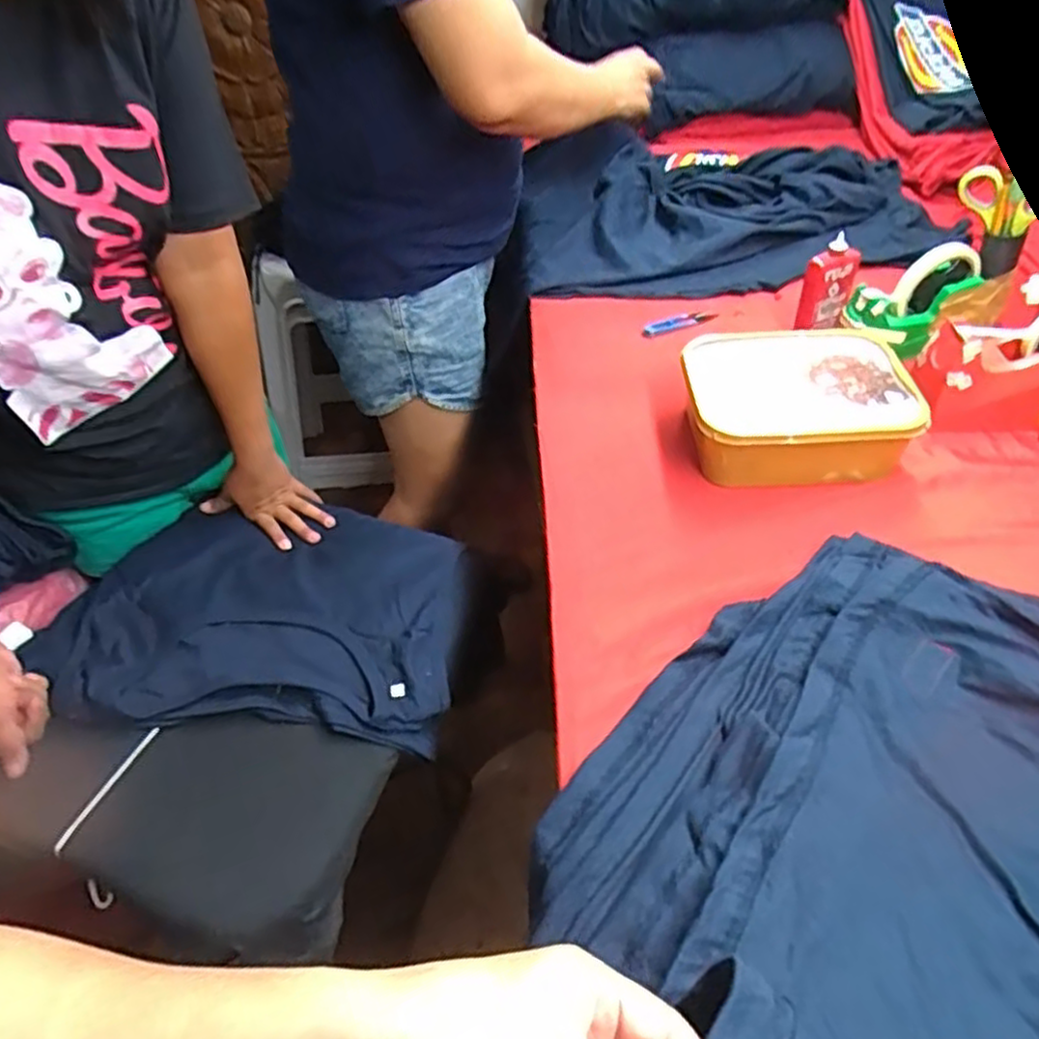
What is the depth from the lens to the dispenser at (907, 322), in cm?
80.0
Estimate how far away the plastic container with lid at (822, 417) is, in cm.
69.6
